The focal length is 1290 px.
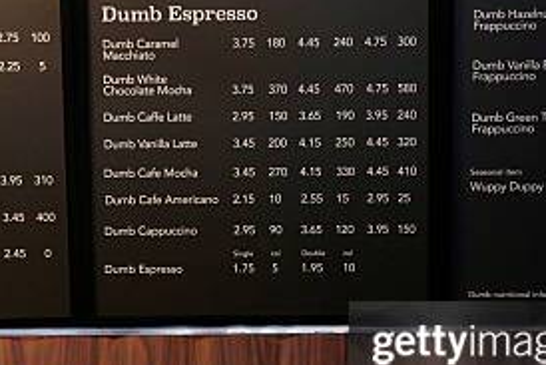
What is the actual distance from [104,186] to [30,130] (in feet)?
0.63

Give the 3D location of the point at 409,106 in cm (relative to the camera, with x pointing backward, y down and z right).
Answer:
(-266, -16, 28)

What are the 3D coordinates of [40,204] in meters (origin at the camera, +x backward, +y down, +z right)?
(-2.66, 0.05, -0.48)

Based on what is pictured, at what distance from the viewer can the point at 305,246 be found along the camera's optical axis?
2.65 meters

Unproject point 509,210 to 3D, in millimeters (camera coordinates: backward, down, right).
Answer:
(-2652, 58, 484)

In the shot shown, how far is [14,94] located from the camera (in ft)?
8.75

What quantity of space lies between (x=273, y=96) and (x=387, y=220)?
1.13ft

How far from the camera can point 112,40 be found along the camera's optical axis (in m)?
2.67

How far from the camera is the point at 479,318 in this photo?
2.66m

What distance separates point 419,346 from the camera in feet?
8.74

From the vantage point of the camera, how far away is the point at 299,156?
2660mm

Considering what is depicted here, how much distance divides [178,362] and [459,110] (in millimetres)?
778

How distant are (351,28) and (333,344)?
649 mm

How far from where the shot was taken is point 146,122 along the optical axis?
2671 mm

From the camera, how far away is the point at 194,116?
267 centimetres

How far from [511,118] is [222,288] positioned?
0.69 m

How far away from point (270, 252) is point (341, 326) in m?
0.22

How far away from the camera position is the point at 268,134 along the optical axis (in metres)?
2.66
